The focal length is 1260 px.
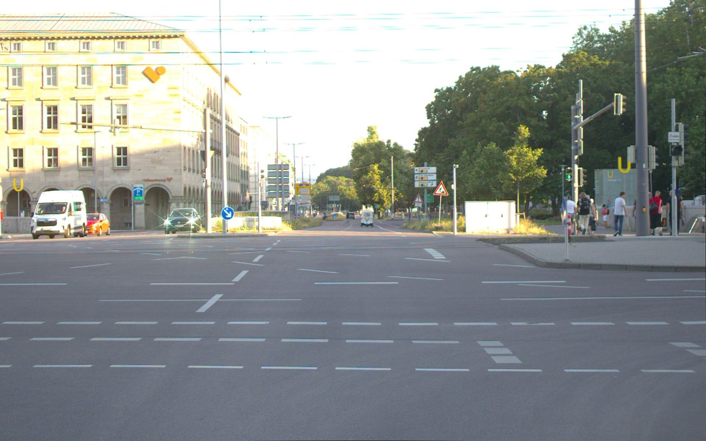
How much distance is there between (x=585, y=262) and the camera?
1035 inches

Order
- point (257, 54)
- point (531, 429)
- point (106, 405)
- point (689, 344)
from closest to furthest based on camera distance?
point (531, 429), point (106, 405), point (689, 344), point (257, 54)

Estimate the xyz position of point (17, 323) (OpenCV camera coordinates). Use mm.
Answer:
(-4303, 1384, 16283)

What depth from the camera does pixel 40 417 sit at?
9228 mm

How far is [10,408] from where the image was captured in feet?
31.7

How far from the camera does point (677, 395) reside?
34.8 ft

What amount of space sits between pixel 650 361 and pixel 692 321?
387 cm

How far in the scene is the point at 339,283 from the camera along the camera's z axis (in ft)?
76.0

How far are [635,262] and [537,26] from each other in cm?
1440

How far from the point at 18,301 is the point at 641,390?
11.6 metres

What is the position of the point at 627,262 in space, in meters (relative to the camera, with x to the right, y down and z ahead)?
(5.67, 0.95, 25.83)

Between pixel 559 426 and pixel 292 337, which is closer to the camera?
pixel 559 426

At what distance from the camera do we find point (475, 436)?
879 cm

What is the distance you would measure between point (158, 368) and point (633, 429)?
15.5 ft

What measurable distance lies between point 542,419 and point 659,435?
0.97 m

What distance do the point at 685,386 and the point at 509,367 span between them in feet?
5.90

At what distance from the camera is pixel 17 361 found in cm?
1251

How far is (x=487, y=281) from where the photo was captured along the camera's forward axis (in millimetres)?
23308

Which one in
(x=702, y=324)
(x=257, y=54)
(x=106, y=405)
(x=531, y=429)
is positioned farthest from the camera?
(x=257, y=54)

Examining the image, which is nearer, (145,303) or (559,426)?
(559,426)

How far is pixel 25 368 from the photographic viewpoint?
11889mm

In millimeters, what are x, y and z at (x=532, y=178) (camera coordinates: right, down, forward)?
(10396, -2156, 72107)

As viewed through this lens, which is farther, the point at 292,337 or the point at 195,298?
the point at 195,298
